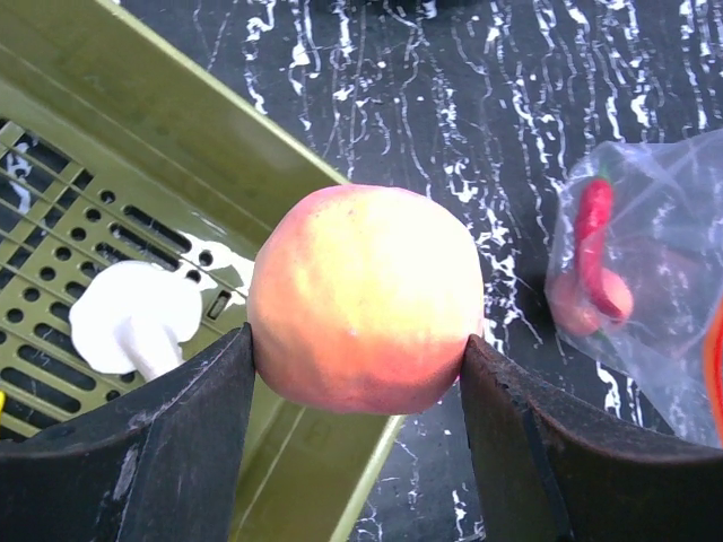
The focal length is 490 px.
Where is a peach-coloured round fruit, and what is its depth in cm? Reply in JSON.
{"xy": [366, 290], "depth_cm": 12.0}
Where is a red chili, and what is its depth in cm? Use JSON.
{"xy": [595, 294], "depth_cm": 40.7}
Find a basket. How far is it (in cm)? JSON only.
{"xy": [84, 158], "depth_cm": 32.7}
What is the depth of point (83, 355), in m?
0.30
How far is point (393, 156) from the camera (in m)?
0.45
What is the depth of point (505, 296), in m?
0.49
